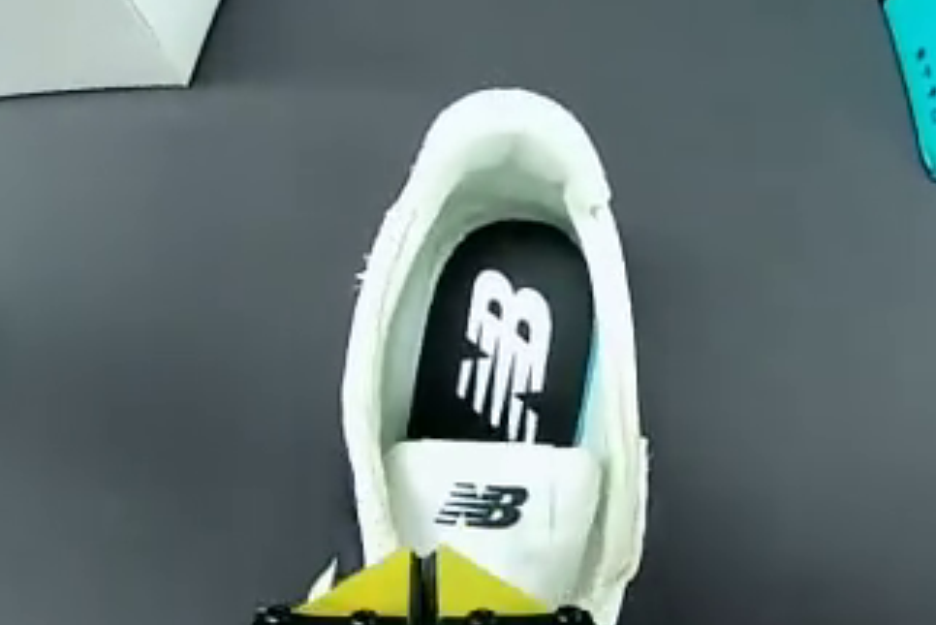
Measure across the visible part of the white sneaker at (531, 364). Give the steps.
Actual size ≈ 8.0 cm
Endpoints: (347, 364), (635, 364)
Size in pixels = 635 - 347 = 288 px
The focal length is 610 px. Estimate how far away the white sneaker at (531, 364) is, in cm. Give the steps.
Distance = focal length · actual size / size in pixels = 610 · 8.0 / 288 = 16.9 cm
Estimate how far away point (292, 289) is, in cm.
25.7
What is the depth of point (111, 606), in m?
0.233
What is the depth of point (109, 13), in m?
0.217
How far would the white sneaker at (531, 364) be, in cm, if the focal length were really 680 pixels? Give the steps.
Distance = focal length · actual size / size in pixels = 680 · 8.0 / 288 = 18.9 cm
